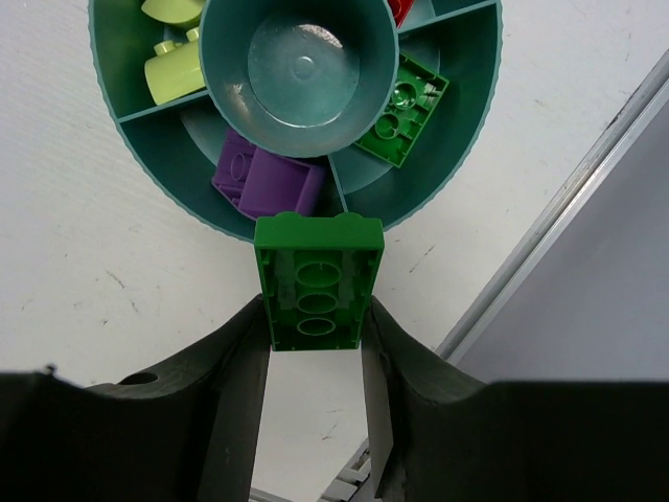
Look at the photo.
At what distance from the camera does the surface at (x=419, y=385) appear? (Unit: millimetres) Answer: 70 millimetres
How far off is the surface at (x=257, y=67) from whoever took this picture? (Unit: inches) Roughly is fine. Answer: 8 inches
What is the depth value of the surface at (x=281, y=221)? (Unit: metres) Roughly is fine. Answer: 0.10 metres
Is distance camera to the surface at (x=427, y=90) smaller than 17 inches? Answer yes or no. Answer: Yes
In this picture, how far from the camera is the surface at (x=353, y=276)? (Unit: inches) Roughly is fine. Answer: 5 inches
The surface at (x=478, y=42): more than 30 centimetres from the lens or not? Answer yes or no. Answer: No
